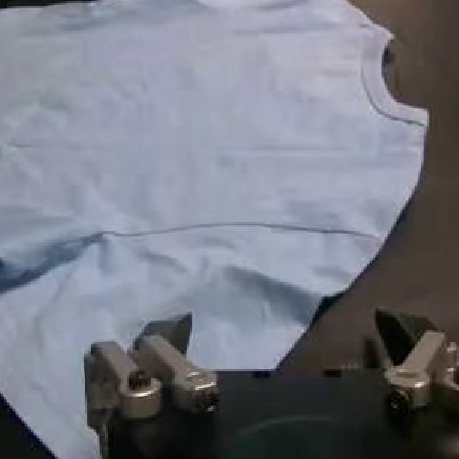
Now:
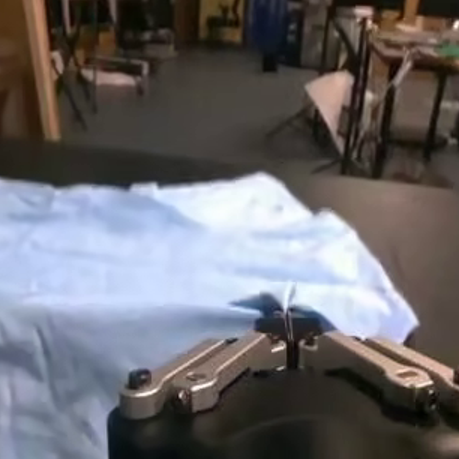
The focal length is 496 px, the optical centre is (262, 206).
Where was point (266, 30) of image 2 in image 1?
out of view
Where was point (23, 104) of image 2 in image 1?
out of view
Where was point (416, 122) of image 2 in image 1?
out of view
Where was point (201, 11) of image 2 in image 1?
out of view
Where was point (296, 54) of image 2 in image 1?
out of view
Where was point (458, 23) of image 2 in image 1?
out of view
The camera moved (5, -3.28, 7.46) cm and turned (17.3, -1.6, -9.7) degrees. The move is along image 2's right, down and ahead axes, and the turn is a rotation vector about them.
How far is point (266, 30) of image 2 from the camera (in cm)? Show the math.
Match in image 1: out of view, so can't triangulate
Estimated depth ≈ 662.4 cm
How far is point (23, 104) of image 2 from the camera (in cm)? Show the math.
Match in image 1: out of view, so can't triangulate
Estimated depth ≈ 118.1 cm
